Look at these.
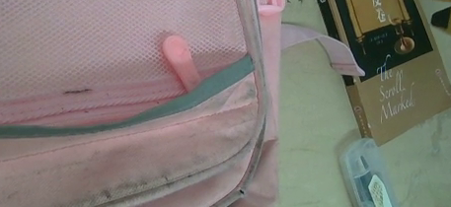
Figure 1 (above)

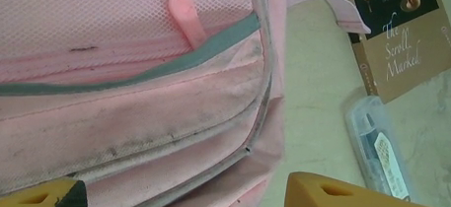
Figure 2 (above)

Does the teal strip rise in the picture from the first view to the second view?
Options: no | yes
yes
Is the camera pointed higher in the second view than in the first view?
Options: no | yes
no
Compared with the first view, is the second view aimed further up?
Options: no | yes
no
